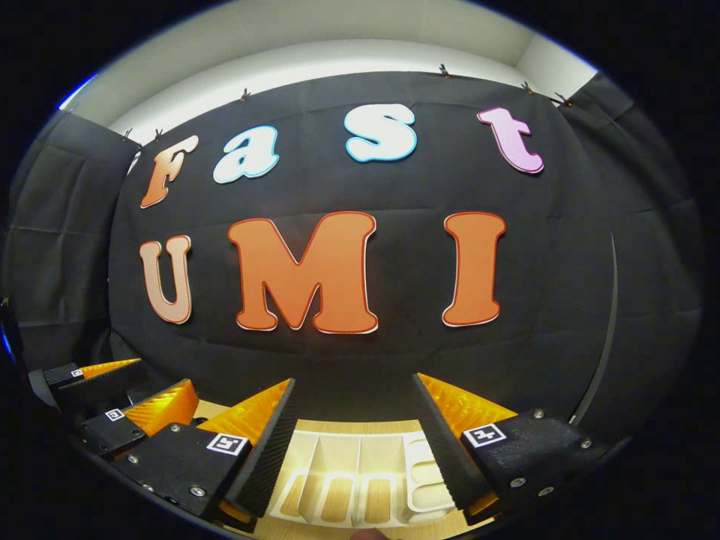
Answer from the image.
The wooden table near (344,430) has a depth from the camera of fifty-seven centimetres.
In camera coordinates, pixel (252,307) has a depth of fifty-five centimetres.
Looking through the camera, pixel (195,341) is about fifty-nine centimetres away.
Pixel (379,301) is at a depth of fifty-four centimetres.
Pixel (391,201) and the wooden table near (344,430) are seventy-three centimetres apart.
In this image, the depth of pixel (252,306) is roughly fifty-five centimetres.
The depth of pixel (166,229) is fifty-seven centimetres.
